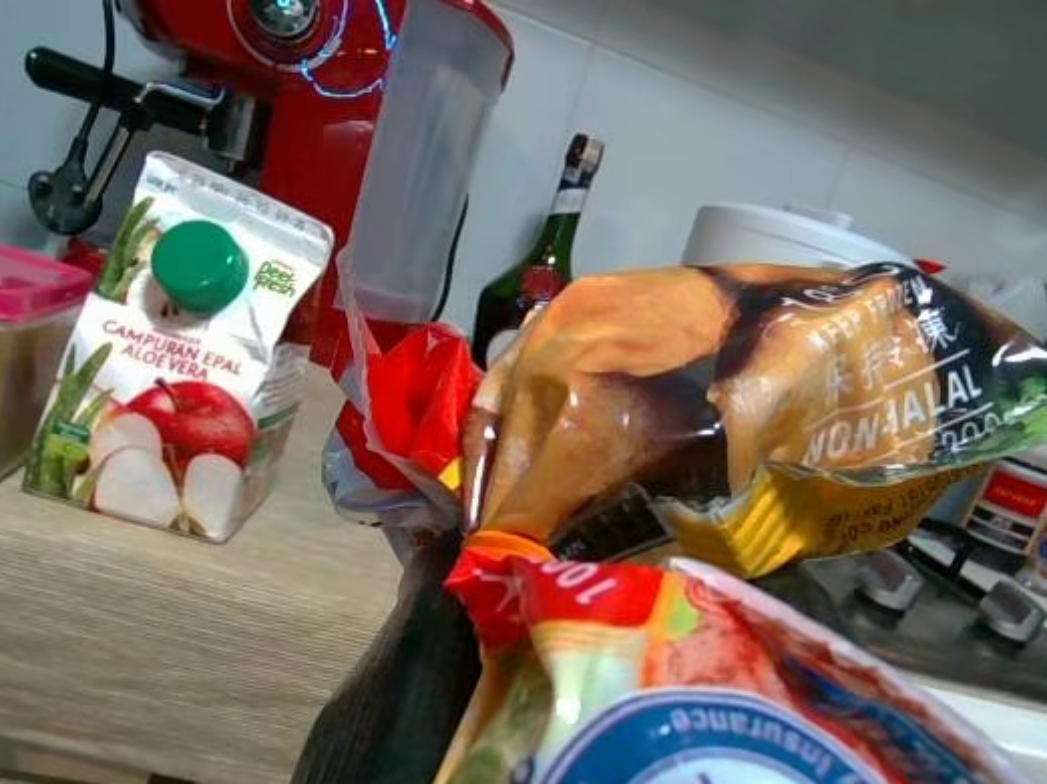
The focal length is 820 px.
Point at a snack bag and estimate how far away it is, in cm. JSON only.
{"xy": [177, 397], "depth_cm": 26.2}
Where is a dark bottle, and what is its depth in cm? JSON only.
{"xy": [543, 272], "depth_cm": 69.2}
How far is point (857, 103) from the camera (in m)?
0.812
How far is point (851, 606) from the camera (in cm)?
40.4
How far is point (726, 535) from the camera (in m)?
0.069
